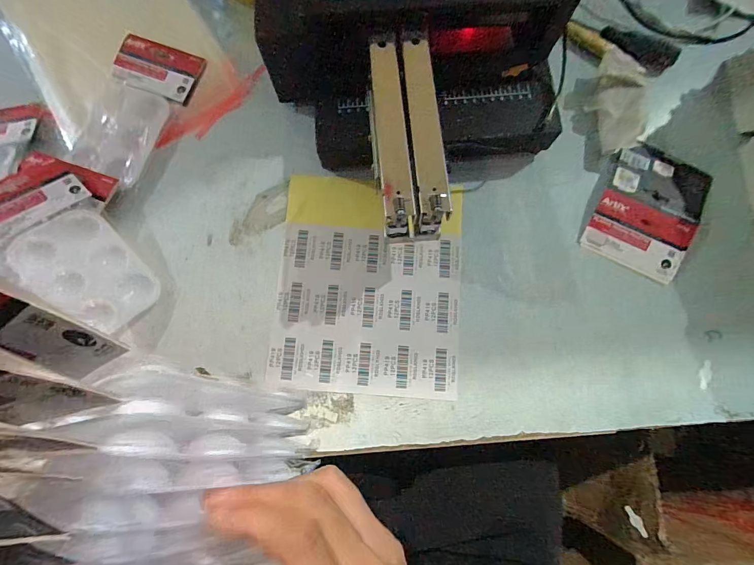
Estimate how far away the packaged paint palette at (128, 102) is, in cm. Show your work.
Opposite edges: (168, 45), (107, 175)
Actual span ≈ 16.9 cm
Span in the image = √((168 − 107)² + (175 − 45)²) = 144 px
Focal length ≈ 360 px
Depth = focal length × actual span / span in the image = 360 × 16.9 / 144 = 42.2 cm
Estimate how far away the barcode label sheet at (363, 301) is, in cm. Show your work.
Opposite edges: (356, 181), (356, 393)
Actual span ≈ 23.1 cm
Span in the image = 393 − 181 = 212 px
Depth = focal length × actual span / span in the image = 360 × 23.1 / 212 = 39.2 cm
